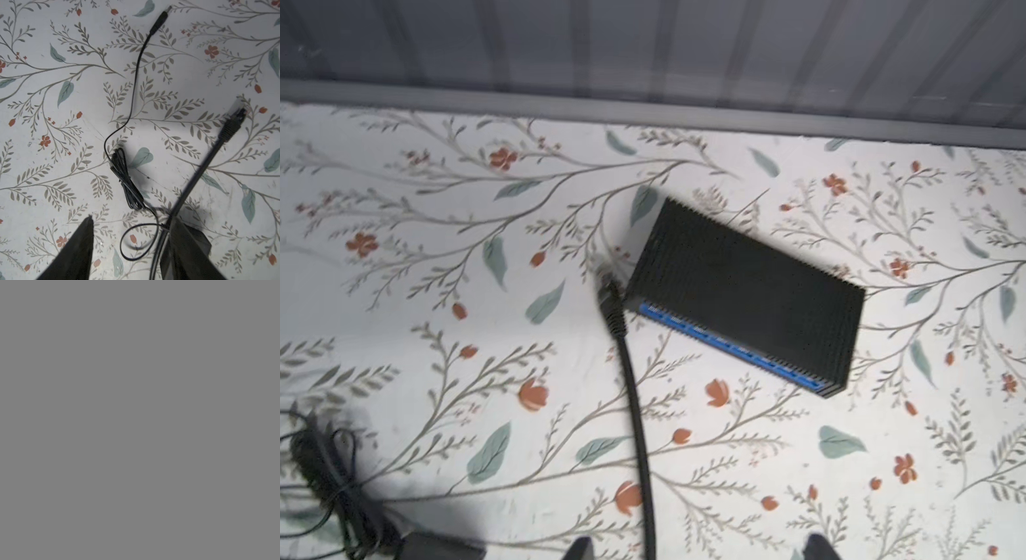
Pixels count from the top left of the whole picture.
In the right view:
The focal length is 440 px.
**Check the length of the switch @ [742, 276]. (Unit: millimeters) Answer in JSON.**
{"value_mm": 138}

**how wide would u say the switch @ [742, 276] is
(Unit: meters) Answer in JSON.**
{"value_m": 0.069}

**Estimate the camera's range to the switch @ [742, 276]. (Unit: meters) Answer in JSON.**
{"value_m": 0.268}

